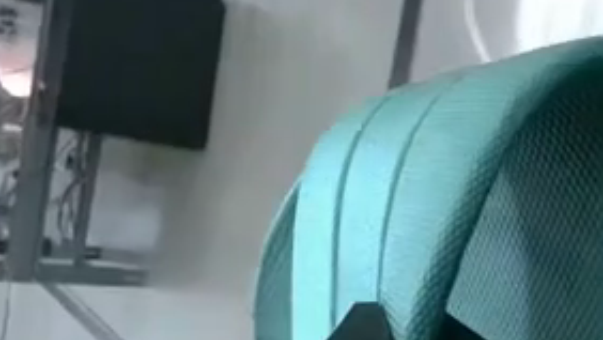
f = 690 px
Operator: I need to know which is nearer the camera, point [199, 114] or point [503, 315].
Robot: The closer one is point [503, 315].
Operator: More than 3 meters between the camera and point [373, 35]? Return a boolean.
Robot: False
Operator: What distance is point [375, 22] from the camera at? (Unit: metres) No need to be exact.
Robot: 2.0 meters from the camera.
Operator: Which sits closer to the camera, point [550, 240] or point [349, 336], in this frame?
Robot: Should be point [349, 336].
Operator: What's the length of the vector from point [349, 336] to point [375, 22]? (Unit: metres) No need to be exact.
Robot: Best guess: 2.0 meters.
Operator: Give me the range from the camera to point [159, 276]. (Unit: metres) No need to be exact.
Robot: About 2.9 meters from the camera.
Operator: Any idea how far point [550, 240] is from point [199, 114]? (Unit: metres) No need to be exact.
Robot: Just about 2.6 meters.
